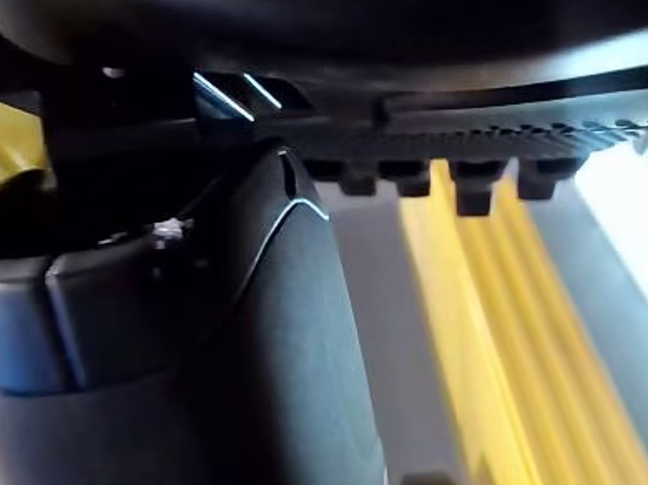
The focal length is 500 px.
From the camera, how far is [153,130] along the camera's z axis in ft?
0.21

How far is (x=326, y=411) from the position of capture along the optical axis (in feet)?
0.26

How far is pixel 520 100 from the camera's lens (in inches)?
2.52

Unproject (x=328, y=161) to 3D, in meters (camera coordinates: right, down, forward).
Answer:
(0.001, -0.015, 0.095)

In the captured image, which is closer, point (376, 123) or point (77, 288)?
point (77, 288)

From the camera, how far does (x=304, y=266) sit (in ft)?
0.25

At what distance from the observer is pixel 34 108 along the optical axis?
2.79 inches

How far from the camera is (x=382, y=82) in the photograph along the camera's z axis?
59 mm

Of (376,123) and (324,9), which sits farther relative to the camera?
(376,123)

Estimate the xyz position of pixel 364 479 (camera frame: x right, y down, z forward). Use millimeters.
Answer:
(8, 46, 98)

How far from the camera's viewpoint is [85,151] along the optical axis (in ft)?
0.22

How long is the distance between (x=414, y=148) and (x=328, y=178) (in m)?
0.03

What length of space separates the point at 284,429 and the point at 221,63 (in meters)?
0.05

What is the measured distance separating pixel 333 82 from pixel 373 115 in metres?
0.01

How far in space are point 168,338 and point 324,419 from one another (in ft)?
0.11

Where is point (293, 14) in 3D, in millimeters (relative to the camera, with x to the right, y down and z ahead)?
(-3, -24, 53)

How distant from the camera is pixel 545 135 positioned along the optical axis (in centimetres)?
7.5

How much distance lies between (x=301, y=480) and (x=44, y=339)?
0.04 metres

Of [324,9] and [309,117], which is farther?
[309,117]

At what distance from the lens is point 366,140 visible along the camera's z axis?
0.08 meters
